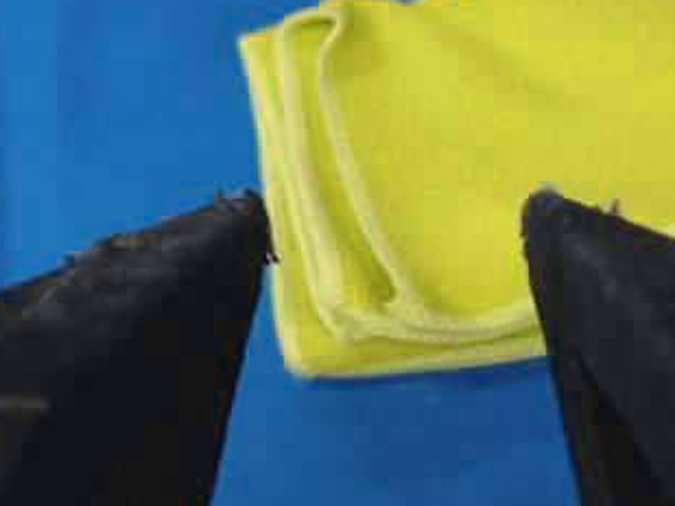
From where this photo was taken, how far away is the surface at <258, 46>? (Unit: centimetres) 46.8
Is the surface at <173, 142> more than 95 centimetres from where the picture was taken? no
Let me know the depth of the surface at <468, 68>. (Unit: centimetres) 44.3
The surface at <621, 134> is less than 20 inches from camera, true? yes
